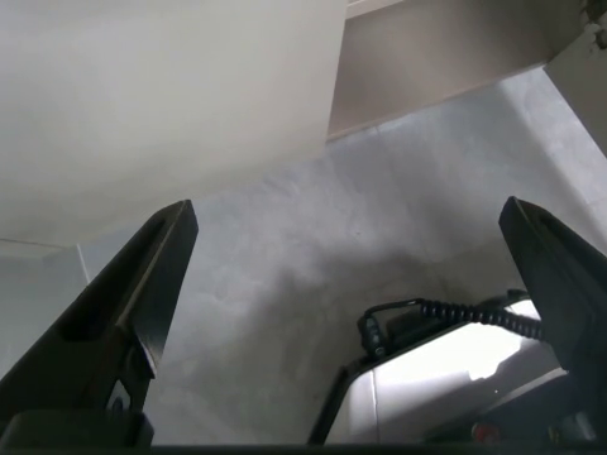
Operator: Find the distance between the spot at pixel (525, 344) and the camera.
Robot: Looks like 44.6cm.
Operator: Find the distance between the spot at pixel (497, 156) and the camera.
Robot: Looks like 72.6cm.
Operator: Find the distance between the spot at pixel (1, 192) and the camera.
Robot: Looks like 37.7cm.
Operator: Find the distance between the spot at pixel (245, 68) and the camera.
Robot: Looks like 33.4cm.
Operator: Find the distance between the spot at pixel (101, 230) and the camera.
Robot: Looks like 62.9cm.
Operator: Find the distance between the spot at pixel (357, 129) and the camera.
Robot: Looks like 67.3cm.
